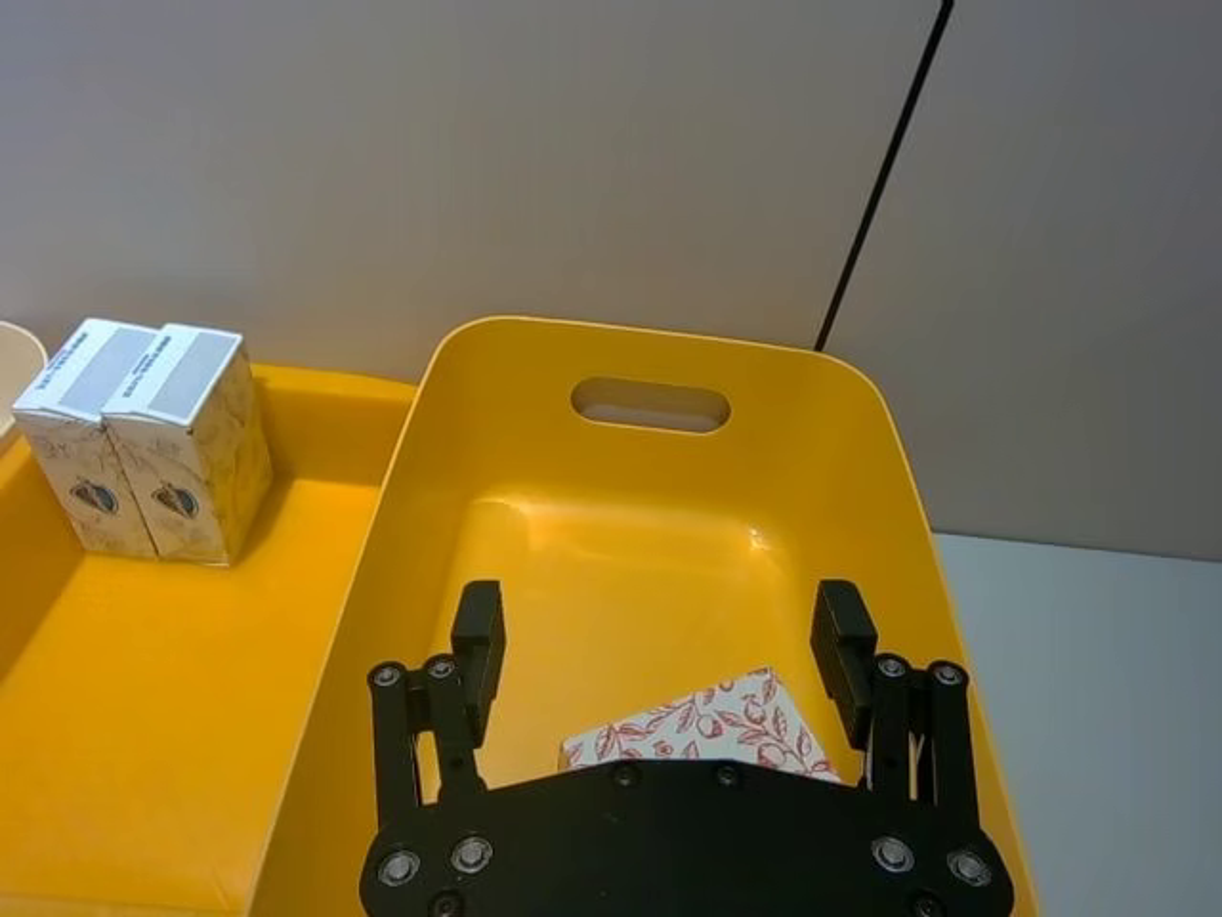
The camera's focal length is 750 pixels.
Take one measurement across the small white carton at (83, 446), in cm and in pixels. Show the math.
Real size ≈ 10.5 cm
Edge pixels: (83, 542), (85, 321)
Apparent size = √((85 − 83)² + (542 − 321)²) = 221 px
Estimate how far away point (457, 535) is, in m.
0.39
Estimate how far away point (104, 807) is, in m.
0.29
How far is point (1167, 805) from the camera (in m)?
0.35
